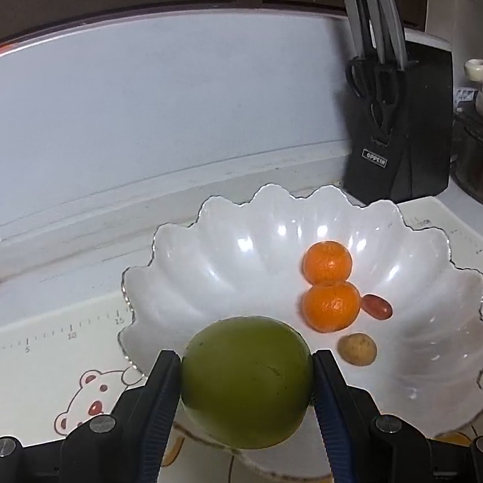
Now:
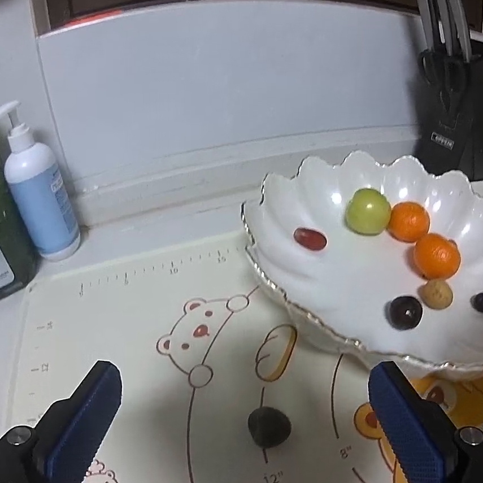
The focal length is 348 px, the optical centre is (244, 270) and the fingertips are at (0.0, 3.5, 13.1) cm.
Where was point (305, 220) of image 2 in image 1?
[206, 273]
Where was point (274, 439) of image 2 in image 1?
out of view
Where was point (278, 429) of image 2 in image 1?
out of view
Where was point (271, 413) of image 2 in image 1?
out of view
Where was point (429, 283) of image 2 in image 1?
[351, 335]
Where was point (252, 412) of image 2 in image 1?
out of view
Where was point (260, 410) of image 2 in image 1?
out of view
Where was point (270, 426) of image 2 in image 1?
out of view
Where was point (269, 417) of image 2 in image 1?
out of view
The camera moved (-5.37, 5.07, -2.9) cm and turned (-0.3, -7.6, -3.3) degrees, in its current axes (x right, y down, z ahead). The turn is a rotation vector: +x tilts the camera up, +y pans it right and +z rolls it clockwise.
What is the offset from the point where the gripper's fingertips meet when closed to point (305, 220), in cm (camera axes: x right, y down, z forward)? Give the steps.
Same point in image 1: (206, 273)
Lens distortion: small
With the camera's turn undone = (206, 273) rotated by (0.3, 7.6, 3.3) degrees = (252, 270)
Shift in x = 252 - 305 = -53 px
Pixels from centre = 252 - 244 = 8 px
Depth = (focal length * move right - pixels from centre * move ahead) / shift = (348 * (-5.37) - 8 * (-2.9)) / (-53) = (-1868.76 - (-23.2)) / (-53) = -1845.56 / (-53) = 34.8 cm
Right of the camera = (x - centre x) * depth / focal length = (305 - 244) * 34.8 / 348 = 6.1 cm
Down from the camera = (y - centre y) * depth / focal length = (220 - 270) * 34.8 / 348 = -5.0 cm
Offset = (right, down, depth) - fingertips = (6.1, -5.0, 34.8) - (0.0, 3.5, 13.1) = (6.1, -8.5, 21.7) cm
Between the fingers? no
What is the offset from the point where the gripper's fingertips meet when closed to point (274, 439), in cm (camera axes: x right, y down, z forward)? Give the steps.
Same point in image 1: out of view, so can't triangulate
Depth: about 19.4 cm
Right of the camera: about 1.9 cm
Down from the camera: about 10.3 cm
Offset = (right, down, depth) - fingertips = (1.9, 10.3, 19.4) - (0.0, 3.5, 13.1) = (1.9, 6.8, 6.3) cm
Between the fingers? no
